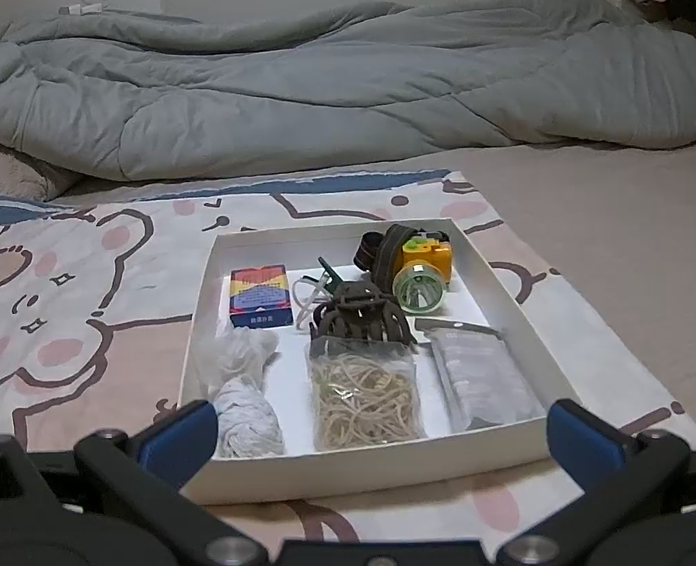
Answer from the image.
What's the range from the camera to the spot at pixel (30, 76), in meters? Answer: It's roughly 0.763 m from the lens.
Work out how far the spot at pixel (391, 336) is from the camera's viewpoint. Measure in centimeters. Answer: It's about 42.7 cm away.
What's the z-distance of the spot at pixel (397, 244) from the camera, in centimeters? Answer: Somewhere near 50.4 cm.
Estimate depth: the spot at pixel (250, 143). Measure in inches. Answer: Maybe 33.0 in.
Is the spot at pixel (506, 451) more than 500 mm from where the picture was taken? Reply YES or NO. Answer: NO
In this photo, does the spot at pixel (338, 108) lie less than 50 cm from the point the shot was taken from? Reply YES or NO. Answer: NO
